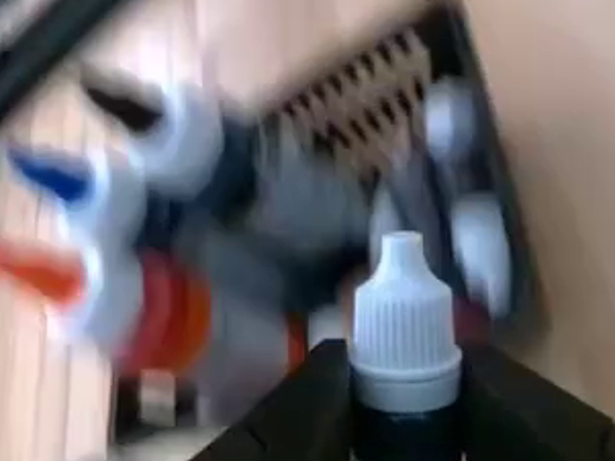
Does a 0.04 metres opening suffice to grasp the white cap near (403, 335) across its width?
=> yes
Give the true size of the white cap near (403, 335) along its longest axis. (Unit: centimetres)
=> 2.6
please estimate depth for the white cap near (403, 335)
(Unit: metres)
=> 0.094
